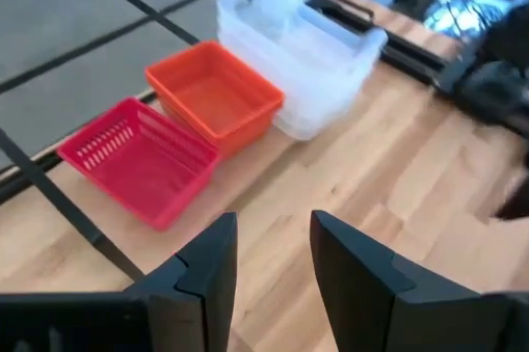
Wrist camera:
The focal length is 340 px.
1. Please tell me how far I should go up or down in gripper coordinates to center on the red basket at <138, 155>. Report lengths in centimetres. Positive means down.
8.2
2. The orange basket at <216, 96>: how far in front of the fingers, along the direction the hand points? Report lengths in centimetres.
40.3
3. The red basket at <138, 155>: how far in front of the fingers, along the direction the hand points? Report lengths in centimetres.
33.2
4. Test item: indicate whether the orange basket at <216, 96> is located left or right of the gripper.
left
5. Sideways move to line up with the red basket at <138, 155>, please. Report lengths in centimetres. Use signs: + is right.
-15.0
